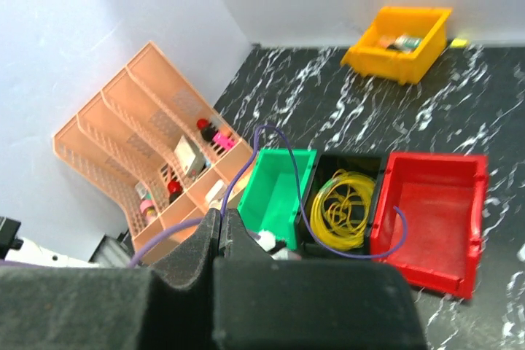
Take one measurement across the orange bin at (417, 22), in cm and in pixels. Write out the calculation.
Actual size ≈ 16.6 cm
Opposite edges: (362, 36), (443, 48)
Apparent size = √((443 − 362)² + (48 − 36)²) = 82 px
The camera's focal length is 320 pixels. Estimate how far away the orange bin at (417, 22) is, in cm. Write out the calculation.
Distance = focal length × actual size / apparent size = 320 × 16.6 / 82 = 64.8 cm
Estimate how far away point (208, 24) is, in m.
0.901
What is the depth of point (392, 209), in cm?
48.2
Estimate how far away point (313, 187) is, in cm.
53.7
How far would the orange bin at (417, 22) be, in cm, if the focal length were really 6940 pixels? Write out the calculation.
Distance = focal length × actual size / apparent size = 6940 × 16.6 / 82 = 1404.9 cm
